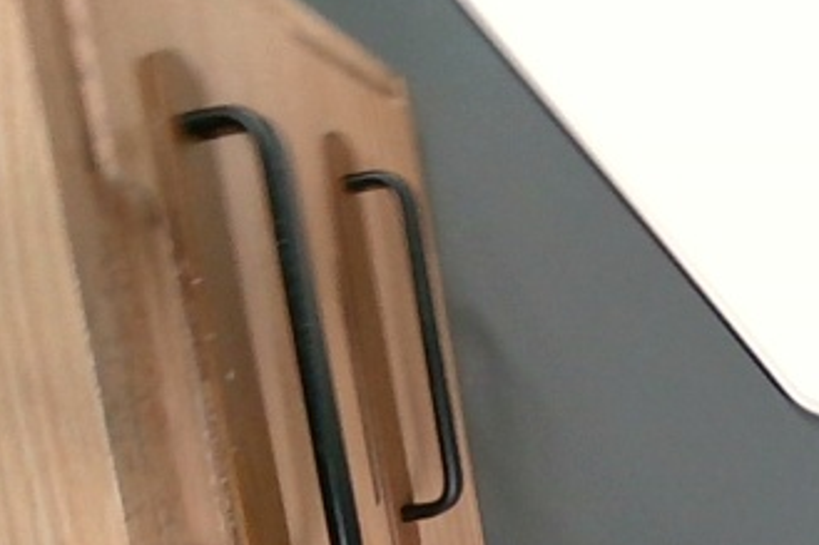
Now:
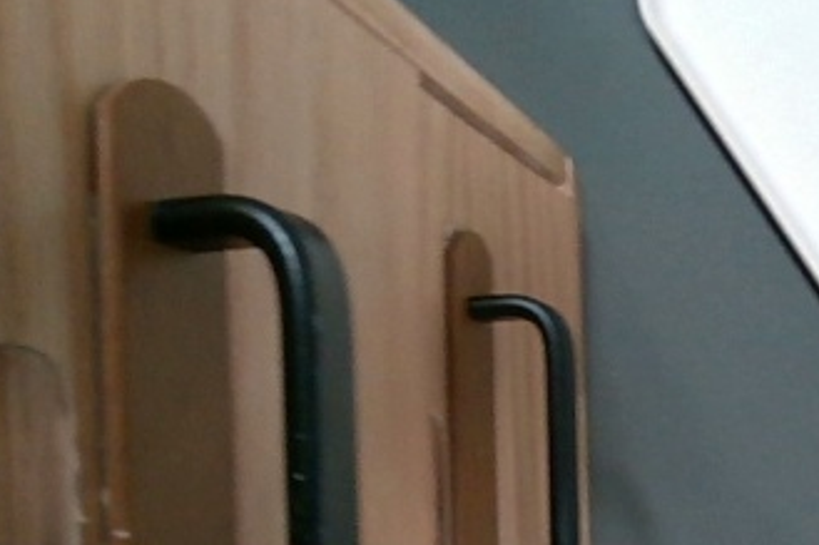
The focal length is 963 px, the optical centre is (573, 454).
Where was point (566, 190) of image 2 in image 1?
[400, 101]
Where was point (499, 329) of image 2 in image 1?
[367, 197]
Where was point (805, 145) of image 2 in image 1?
[562, 50]
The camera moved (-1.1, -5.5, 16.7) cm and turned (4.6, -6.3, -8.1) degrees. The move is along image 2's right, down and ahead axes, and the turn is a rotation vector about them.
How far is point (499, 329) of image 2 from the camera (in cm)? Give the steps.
In image 1: (367, 197)
Lens distortion: small
Corrected for the turn = (367, 197) rotated by (-4.6, 6.3, 8.1) degrees = (509, 263)
Shift in y = 263 - 329 = -66 px
Pixels from centre = 263 - 454 = -191 px
Depth = (focal length * move down - pixels from centre * move ahead) / shift = (963 * (-5.5) - (-191) * 16.7) / (-66) = (-5296.5 - (-3189.7)) / (-66) = -2106.8 / (-66) = 31.9 cm
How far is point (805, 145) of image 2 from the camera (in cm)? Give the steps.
In image 1: (562, 50)
Lens distortion: small
Corrected for the turn = (562, 50) rotated by (-4.6, 6.3, 8.1) degrees = (717, 145)
Shift in x = 717 - 805 = -88 px
Pixels from centre = 717 - 573 = 144 px
Depth = (focal length * move right - pixels from centre * move ahead) / shift = (963 * (-1.1) - 144 * 16.7) / (-88) = (-1059.3 - 2404.8) / (-88) = -3464.1 / (-88) = 39.4 cm
